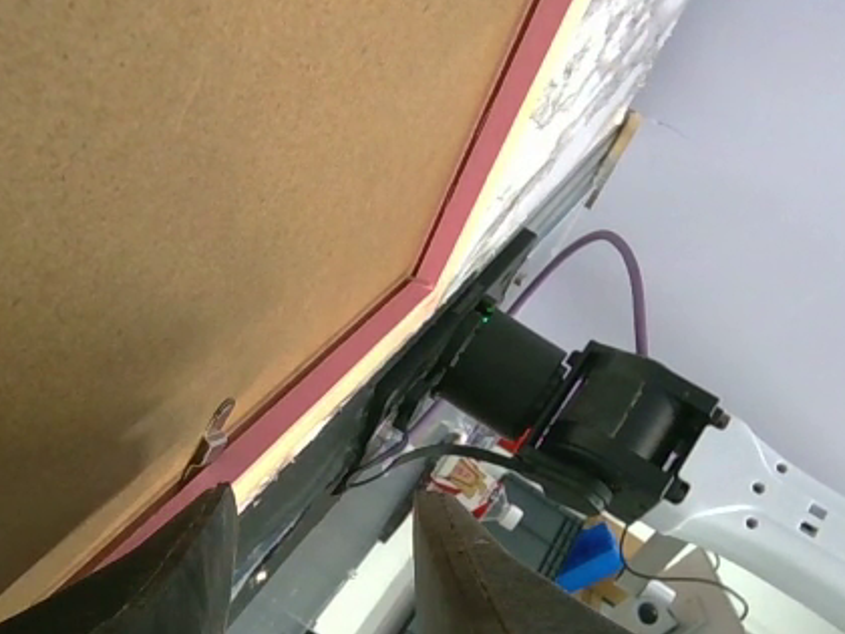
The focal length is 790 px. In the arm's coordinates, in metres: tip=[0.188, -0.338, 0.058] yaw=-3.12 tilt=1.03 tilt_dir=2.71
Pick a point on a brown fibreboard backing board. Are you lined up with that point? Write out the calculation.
Brown fibreboard backing board: at (65, 180)
Spot straight below the gripper: (192, 418)
Offset right in the image ≈ 0.003 m
Offset up in the image ≈ 0.077 m
Image right, in the arm's axes = (cos(yaw), sin(yaw)) = (cos(-3.12), sin(-3.12)) = (-1.000, -0.022)
Image up, in the arm's axes = (-sin(yaw), cos(yaw)) = (0.022, -1.000)
Move = offset right × image right + offset up × image up = 0.003 × (-1.000, -0.022) + 0.077 × (0.022, -1.000) = (-0.001, -0.077) m
Goal = tip + move = (0.188, -0.338) + (-0.001, -0.077) = (0.187, -0.415) m
Distance to move = √((-0.001)² + (-0.077)²) = 0.077 m
Lined up (within 0.02 m)? 0.077 ≥ 0.02, so no
